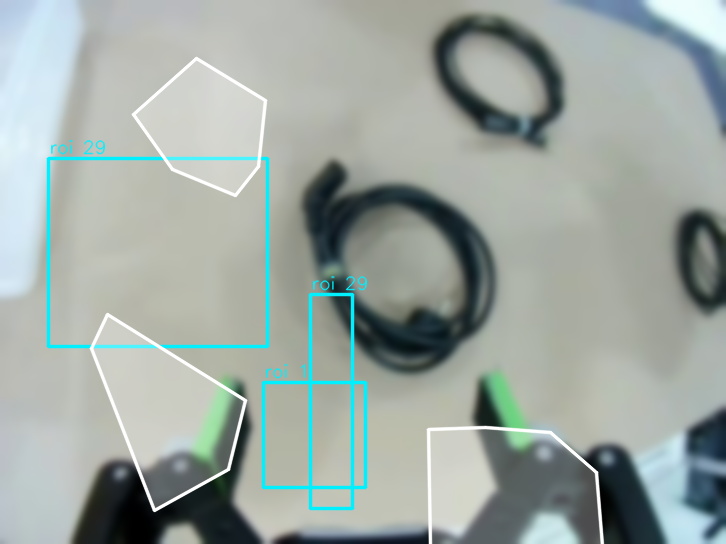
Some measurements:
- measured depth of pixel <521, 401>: 346 mm
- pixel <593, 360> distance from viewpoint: 366 mm
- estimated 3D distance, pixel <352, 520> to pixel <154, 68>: 447 mm
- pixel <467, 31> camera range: 378 mm
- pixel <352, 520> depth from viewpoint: 308 mm
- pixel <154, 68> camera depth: 320 mm
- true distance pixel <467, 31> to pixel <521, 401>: 384 mm
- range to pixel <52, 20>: 289 mm
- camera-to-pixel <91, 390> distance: 281 mm
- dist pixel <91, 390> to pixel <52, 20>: 393 mm
